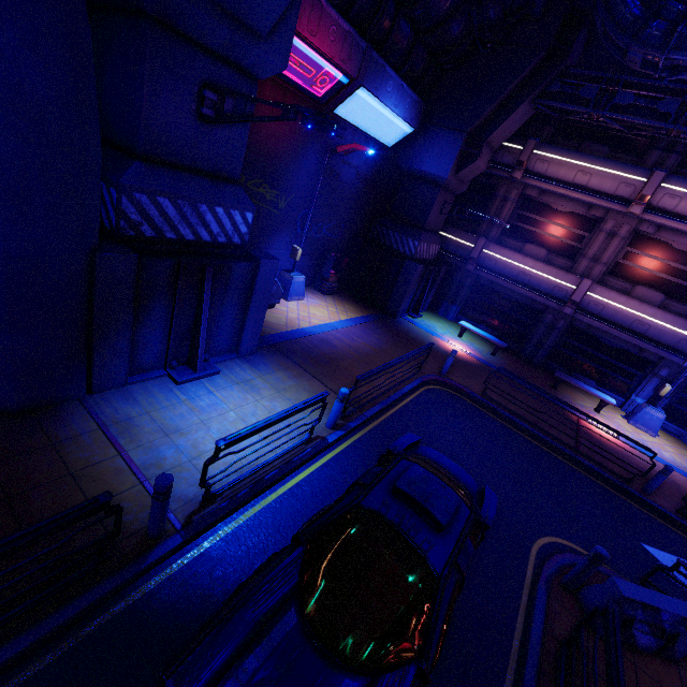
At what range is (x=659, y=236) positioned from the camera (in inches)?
578

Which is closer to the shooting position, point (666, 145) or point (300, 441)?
point (300, 441)

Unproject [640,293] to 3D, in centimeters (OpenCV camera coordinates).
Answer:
(1308, -220, 1514)

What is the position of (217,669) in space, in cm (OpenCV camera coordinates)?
(-113, 291, 307)

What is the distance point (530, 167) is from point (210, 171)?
15.3 metres

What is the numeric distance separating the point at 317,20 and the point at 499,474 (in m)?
12.8

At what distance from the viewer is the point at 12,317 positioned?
492cm

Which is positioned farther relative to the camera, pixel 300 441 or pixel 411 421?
pixel 411 421

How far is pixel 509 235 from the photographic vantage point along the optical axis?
18.0 meters

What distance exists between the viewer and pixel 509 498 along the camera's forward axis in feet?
27.0

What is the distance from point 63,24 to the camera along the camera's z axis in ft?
13.7

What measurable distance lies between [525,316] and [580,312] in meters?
2.56

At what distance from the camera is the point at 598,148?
15.1 m

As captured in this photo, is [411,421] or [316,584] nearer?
[316,584]

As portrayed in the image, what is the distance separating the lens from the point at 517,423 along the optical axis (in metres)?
11.5

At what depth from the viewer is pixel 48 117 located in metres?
4.25

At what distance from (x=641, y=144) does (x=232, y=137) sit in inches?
681

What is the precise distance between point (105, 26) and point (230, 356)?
21.7ft

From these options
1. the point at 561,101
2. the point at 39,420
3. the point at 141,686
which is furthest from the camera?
the point at 561,101

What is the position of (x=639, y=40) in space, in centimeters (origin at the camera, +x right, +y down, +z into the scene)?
(733, -752, 852)

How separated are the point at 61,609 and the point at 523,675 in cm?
594

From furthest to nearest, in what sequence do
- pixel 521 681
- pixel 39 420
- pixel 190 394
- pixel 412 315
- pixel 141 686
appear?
pixel 412 315 > pixel 190 394 > pixel 39 420 > pixel 521 681 > pixel 141 686

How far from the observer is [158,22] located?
524cm
